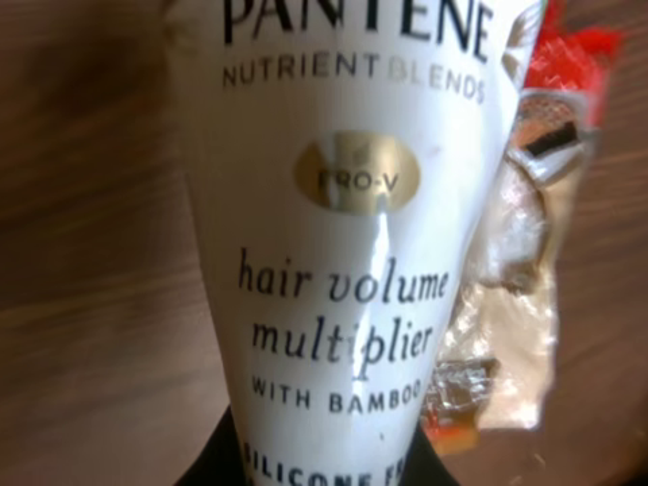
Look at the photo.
what depth is pixel x=438, y=396 at
Answer in a sentence.

From where the picture was taken, pixel x=438, y=396 is about 12.4 inches away.

what depth is pixel x=635, y=191 at
Answer in a sentence.

From where the picture was taken, pixel x=635, y=191 is about 14.2 inches away.

what depth is pixel x=141, y=199 at
Answer in a sentence.

From where the picture was taken, pixel x=141, y=199 is about 9.2 inches away.

